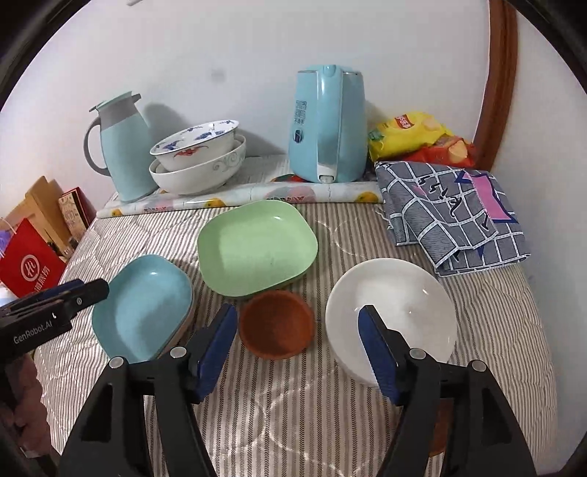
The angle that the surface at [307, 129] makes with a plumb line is 10°.
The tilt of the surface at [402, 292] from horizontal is 47°.
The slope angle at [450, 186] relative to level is 43°.
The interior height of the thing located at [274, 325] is 0.7 in.
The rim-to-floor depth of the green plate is 1.0 in.
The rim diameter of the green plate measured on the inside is 5.6 in.
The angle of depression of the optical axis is 47°.
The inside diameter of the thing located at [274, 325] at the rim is 2.4 in.
